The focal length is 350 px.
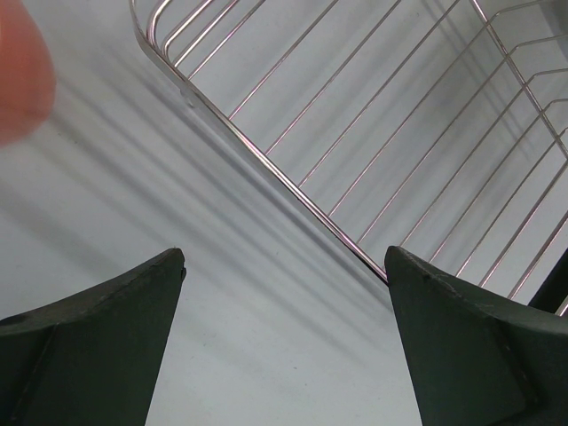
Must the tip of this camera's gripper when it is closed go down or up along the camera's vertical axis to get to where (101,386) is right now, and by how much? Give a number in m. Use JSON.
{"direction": "down", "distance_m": 0.025}

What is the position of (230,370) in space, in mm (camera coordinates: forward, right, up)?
(231, -37, -105)

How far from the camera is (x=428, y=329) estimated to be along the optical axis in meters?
0.10

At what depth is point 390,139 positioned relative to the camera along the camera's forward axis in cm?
25.7

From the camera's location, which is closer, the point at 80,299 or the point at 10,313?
the point at 80,299

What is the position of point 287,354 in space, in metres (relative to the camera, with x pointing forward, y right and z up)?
(0.247, 0.002, -0.100)

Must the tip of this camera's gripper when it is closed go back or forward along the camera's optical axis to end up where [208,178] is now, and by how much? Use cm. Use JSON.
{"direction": "forward", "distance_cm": 6.4}

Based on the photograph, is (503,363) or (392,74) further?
(392,74)

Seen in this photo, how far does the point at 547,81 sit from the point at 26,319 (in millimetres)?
409

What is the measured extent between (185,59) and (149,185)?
0.08 m

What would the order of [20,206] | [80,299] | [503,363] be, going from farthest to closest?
[20,206] → [80,299] → [503,363]

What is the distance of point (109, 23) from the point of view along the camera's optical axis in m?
0.18

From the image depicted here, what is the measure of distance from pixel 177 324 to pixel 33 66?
6.39 inches

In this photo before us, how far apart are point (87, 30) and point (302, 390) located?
0.876ft

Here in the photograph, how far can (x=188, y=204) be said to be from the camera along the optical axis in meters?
0.21

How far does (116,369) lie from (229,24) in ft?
0.64

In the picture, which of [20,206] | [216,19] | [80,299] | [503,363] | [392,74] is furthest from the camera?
[392,74]

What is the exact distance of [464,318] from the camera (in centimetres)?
8.2

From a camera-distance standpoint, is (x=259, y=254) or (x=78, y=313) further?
(x=259, y=254)

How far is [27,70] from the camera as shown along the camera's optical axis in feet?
0.57

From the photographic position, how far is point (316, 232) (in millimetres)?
246

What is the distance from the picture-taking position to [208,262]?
8.61 inches

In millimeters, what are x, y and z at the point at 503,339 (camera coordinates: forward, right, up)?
(67, 43, -24)

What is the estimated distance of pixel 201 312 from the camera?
220 millimetres

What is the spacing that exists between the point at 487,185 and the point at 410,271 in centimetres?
23.4

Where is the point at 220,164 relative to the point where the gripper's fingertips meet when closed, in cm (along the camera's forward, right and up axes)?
(6.6, -3.9, 4.9)

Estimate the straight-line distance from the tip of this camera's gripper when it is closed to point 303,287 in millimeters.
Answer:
103
